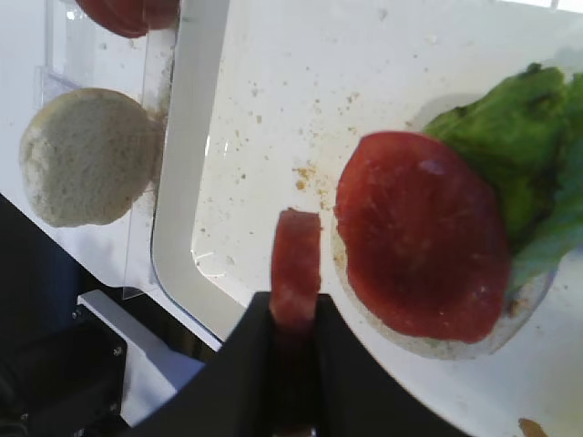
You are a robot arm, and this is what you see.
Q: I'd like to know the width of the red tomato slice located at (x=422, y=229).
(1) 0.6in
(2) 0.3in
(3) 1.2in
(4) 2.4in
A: (4) 2.4in
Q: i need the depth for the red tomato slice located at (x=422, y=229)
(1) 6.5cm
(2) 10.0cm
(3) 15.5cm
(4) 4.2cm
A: (3) 15.5cm
